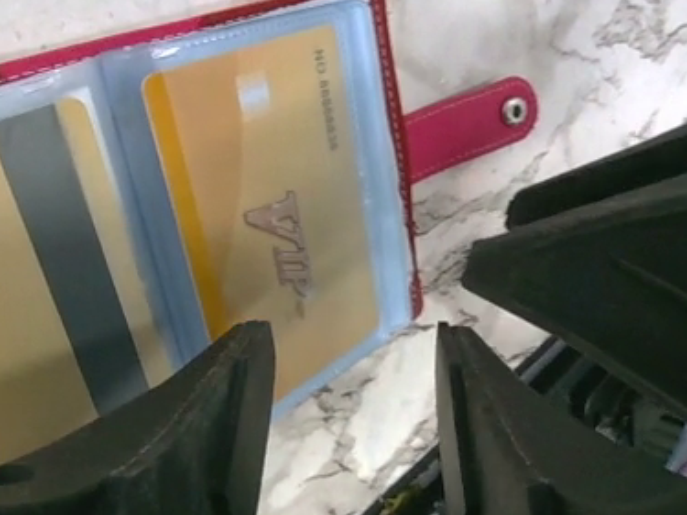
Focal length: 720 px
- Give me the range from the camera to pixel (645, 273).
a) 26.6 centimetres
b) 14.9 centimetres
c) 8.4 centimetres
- b
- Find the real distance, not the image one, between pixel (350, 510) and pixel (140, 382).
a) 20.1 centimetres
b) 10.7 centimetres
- b
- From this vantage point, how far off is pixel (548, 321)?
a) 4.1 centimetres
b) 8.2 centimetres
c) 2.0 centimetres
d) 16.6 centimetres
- d
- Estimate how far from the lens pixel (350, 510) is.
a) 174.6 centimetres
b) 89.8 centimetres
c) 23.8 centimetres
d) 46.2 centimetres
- c
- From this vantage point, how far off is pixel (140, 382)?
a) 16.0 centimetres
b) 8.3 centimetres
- a
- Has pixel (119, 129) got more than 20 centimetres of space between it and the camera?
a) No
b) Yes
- a
